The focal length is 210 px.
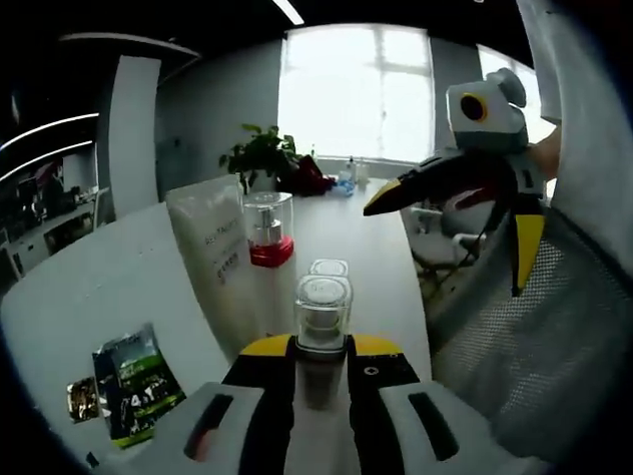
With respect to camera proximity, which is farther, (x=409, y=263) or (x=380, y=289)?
(x=409, y=263)

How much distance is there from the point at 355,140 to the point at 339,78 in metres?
0.789

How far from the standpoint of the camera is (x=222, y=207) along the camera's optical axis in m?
0.104

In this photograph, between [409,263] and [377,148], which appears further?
[377,148]

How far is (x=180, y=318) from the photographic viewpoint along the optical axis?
235 mm

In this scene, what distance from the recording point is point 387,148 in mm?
2107

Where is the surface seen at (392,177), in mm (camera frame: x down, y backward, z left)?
(-657, -2167, -829)

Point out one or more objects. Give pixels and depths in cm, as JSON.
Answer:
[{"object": "potted plant", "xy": [260, 159], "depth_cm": 83.0}]

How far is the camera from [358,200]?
89.0cm

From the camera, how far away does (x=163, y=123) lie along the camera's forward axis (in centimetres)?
241.4

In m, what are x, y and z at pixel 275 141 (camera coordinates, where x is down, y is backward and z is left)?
(-0.429, -0.873, 0.183)

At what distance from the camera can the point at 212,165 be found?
100.78 inches

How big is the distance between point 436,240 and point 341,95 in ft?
5.963

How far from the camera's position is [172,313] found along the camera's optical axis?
241 millimetres

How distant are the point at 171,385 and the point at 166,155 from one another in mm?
3638

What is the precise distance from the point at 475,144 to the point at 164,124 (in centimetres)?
388.4

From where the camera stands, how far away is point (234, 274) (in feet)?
0.366

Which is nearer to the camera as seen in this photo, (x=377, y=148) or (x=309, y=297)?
(x=309, y=297)
